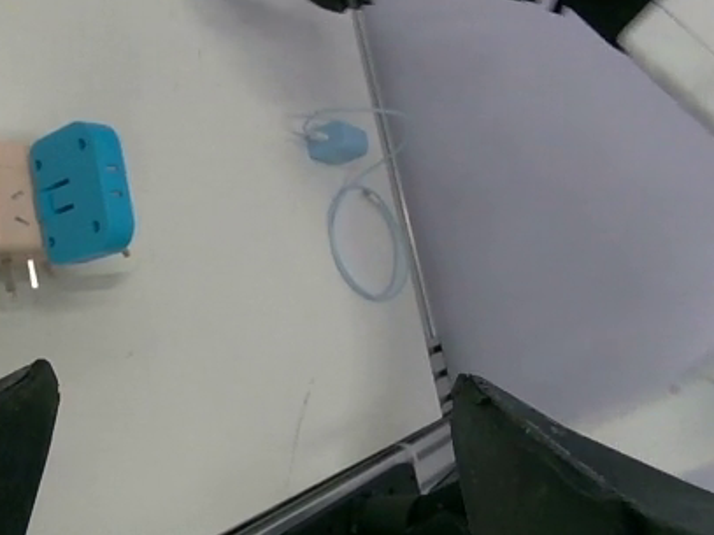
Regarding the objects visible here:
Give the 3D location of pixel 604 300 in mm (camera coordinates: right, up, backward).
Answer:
(258, -36, -752)

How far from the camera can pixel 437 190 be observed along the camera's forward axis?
0.844m

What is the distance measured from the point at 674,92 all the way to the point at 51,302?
0.377 m

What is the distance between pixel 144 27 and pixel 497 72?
421 mm

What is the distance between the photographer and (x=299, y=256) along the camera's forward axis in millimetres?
615

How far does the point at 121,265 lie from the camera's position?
17.68 inches

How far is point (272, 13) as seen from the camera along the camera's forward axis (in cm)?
66.5

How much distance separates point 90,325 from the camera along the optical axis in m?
0.417

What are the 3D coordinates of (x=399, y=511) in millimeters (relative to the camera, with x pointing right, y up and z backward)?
(33, -196, -548)

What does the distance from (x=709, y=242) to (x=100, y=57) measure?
57.6cm

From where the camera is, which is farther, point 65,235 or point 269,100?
point 269,100

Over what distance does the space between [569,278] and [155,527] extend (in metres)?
0.521

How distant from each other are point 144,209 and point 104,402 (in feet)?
0.463

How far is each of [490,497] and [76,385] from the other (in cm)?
33.9

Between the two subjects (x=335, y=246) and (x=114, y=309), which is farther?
(x=335, y=246)

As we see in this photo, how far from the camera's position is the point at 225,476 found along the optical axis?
484mm

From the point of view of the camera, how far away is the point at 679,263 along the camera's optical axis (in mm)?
711

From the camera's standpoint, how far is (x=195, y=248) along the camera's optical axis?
0.510m

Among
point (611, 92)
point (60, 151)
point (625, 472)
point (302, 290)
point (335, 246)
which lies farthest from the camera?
point (611, 92)

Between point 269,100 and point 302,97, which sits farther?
point 302,97

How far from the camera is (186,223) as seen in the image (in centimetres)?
50.8

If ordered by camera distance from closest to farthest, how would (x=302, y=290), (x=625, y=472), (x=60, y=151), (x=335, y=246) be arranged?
1. (x=625, y=472)
2. (x=60, y=151)
3. (x=302, y=290)
4. (x=335, y=246)

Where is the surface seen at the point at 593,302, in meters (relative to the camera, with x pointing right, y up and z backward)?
(0.249, -0.038, -0.759)
